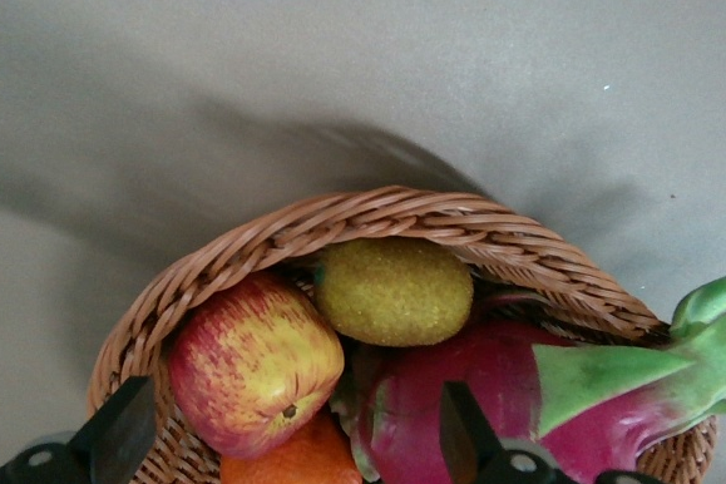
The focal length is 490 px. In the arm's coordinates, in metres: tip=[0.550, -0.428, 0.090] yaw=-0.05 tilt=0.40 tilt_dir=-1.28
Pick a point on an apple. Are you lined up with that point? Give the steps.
Apple: pixel (257, 365)
Going straight down, the gripper lands at: (293, 371)
Offset right in the image ≈ -0.013 m
Offset up in the image ≈ 0.004 m
Image right, in the arm's axes = (cos(yaw), sin(yaw)) = (cos(-0.05), sin(-0.05)) = (0.999, -0.050)
Image up, in the arm's axes = (-sin(yaw), cos(yaw)) = (0.050, 0.999)
Move = offset right × image right + offset up × image up = -0.013 × (0.999, -0.050) + 0.004 × (0.050, 0.999) = (-0.013, 0.005) m
Goal = tip + move = (0.550, -0.428) + (-0.013, 0.005) = (0.537, -0.423) m
Length of the move = √((-0.013)² + 0.005²) = 0.014 m
Lined up (within 0.02 m)? 0.014 < 0.02, so yes
